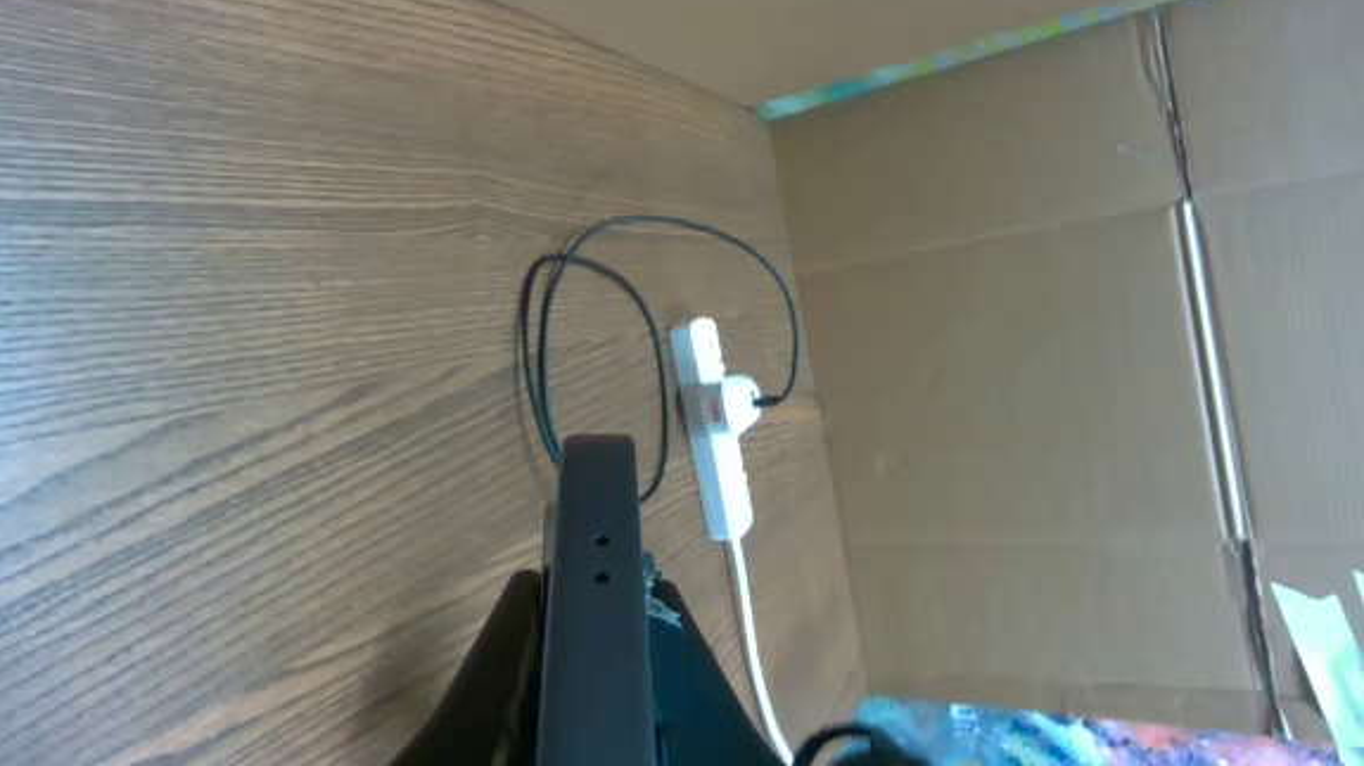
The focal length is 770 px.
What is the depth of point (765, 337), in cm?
93.3
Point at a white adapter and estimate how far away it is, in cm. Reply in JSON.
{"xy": [724, 411], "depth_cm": 68.2}
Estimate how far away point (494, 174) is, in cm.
53.5
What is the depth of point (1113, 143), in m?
0.860
